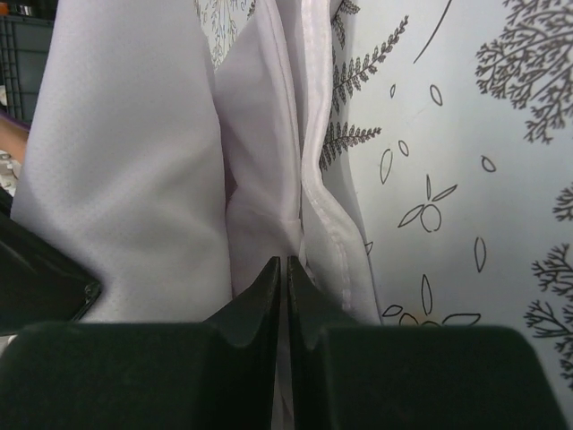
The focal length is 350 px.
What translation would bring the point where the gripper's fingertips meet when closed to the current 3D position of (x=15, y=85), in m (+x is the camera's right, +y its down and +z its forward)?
(-1.442, -0.729, 1.702)

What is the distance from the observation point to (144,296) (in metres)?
0.093

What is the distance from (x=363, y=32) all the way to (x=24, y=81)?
2.372 metres

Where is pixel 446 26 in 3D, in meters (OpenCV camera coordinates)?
(0.036, -0.043, 0.078)

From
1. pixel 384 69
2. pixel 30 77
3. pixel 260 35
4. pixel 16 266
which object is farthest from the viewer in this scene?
pixel 30 77

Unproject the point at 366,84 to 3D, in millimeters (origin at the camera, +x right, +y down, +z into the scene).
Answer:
(23, -39, 103)

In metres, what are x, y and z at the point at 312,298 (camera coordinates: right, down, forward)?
(0.007, 0.022, 0.098)

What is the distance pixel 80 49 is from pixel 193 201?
0.052 metres

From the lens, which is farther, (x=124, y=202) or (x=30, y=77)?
(x=30, y=77)

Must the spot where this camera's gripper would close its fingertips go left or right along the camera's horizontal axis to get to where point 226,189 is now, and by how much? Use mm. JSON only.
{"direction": "left", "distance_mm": 25}

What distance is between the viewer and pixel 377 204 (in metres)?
0.104

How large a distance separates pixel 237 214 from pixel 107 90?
7.1 centimetres

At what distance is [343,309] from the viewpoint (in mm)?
90

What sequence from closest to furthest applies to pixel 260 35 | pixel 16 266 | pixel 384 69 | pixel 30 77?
1. pixel 16 266
2. pixel 384 69
3. pixel 260 35
4. pixel 30 77

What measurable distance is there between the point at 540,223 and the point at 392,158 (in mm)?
41

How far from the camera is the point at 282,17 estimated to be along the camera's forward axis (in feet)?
0.428

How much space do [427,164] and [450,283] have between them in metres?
0.029

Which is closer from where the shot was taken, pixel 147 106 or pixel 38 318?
pixel 38 318

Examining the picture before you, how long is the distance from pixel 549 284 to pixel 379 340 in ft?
0.164

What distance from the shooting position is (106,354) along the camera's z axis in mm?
32

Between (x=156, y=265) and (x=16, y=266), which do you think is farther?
(x=156, y=265)

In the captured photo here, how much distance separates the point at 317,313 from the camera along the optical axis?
0.087 meters

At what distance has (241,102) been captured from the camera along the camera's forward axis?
14.7cm

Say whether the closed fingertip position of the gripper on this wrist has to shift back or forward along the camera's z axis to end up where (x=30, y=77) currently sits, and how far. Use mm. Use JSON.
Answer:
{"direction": "forward", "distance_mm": 1728}

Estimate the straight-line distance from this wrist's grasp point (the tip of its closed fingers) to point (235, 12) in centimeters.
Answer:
14.0

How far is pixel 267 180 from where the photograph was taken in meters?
0.136

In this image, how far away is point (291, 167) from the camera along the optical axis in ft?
0.412
